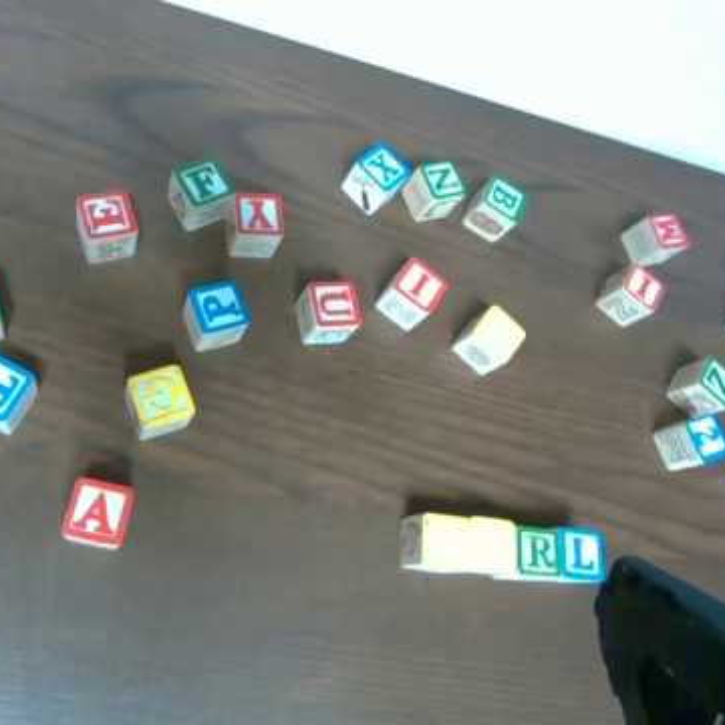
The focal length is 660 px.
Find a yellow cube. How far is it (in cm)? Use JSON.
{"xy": [158, 395], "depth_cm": 35.9}
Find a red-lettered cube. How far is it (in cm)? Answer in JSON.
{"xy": [95, 524], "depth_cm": 33.0}
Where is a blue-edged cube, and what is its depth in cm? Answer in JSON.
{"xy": [216, 313], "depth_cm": 38.4}
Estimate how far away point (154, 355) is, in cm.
39.7
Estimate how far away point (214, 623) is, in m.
0.358
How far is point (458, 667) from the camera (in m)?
0.385
